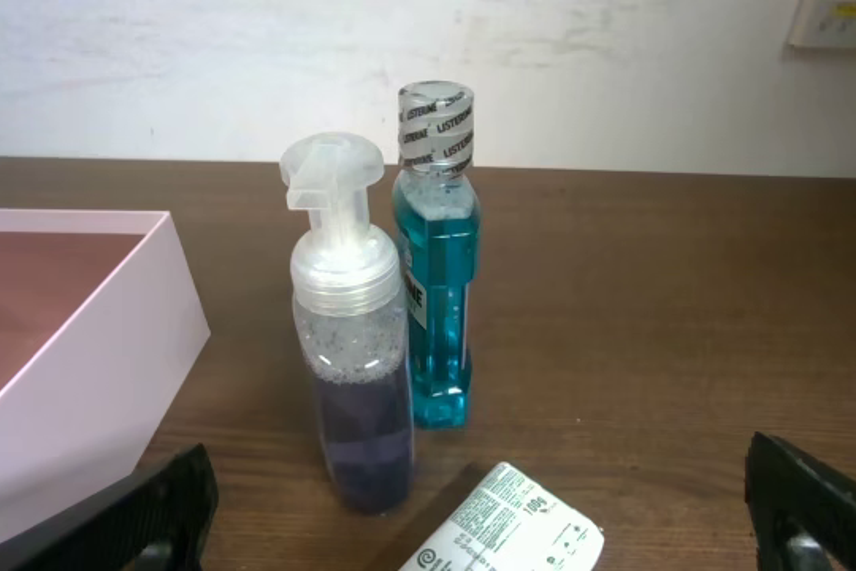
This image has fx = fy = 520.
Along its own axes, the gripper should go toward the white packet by 2.1 cm to the right and 10.5 cm down.
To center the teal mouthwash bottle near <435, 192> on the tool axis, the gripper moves 1.1 cm to the left and 1.7 cm up.
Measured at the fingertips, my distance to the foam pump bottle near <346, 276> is 10.2 cm.
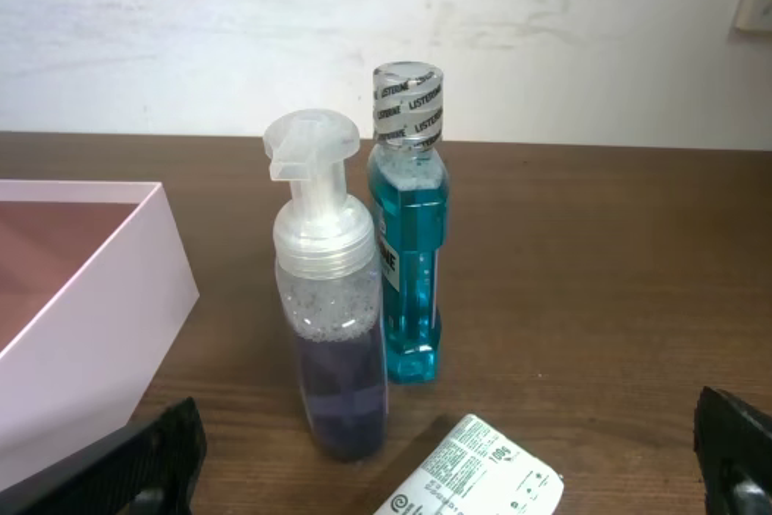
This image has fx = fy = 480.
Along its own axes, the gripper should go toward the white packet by 2.1 cm to the right and 10.5 cm down.
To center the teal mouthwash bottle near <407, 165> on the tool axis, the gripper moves 1.1 cm to the left and 1.7 cm up.
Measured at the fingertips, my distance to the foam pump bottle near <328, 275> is 10.1 cm.
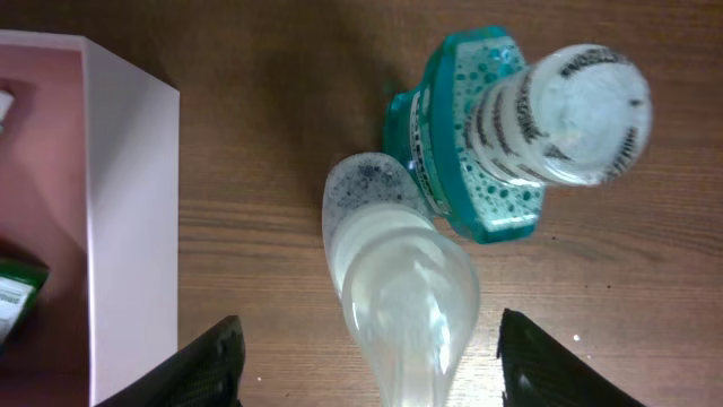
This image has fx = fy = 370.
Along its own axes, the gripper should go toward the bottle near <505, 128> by 3.5 cm to the right and 5.1 cm up.
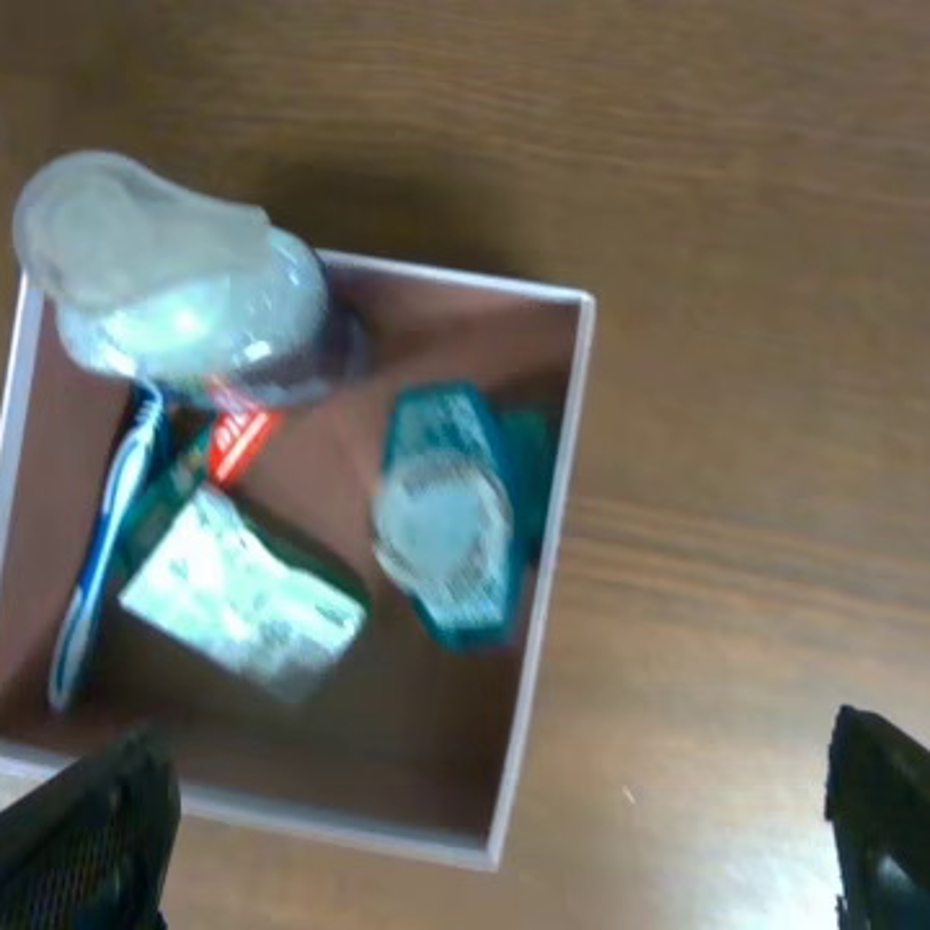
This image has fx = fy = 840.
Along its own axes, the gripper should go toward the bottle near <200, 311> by 7.3 cm to the left and 1.6 cm up.
